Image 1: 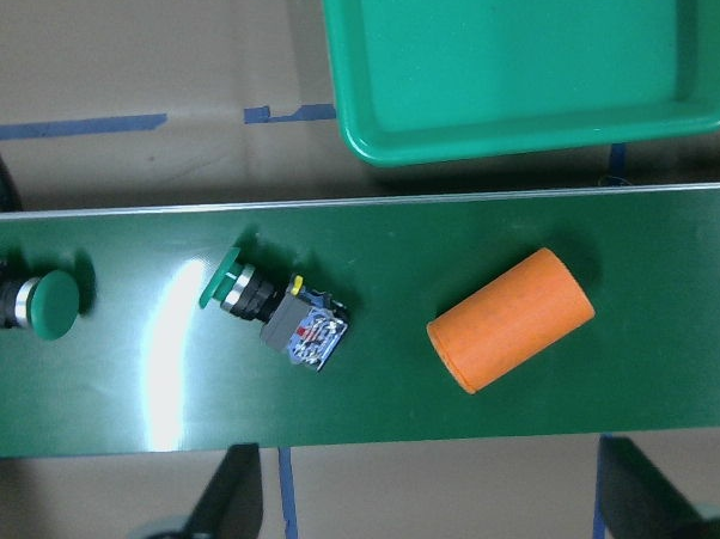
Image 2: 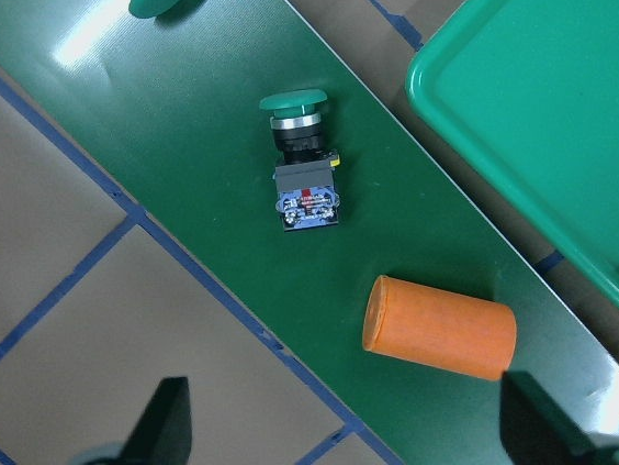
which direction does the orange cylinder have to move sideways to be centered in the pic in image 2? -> Left
